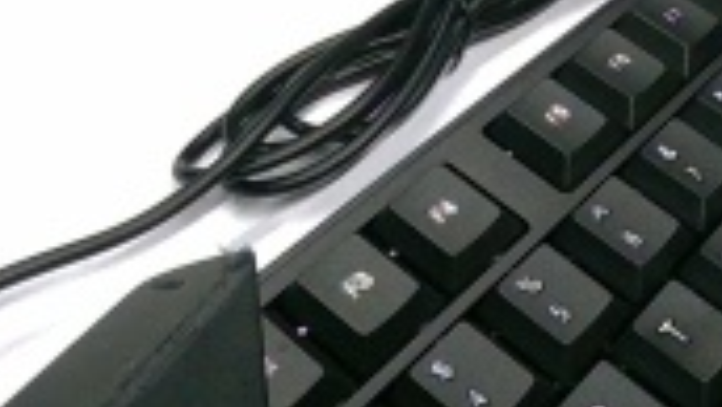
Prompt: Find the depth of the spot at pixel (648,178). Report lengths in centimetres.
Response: roughly 15.1cm

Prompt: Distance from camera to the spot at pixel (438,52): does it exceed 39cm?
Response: no

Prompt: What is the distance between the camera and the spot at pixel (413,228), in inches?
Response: roughly 5.6in

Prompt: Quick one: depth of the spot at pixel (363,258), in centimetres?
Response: roughly 13.9cm

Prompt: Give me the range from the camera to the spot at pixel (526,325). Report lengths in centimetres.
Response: roughly 13.3cm

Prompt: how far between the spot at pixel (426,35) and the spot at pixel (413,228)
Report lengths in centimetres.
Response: roughly 5.8cm

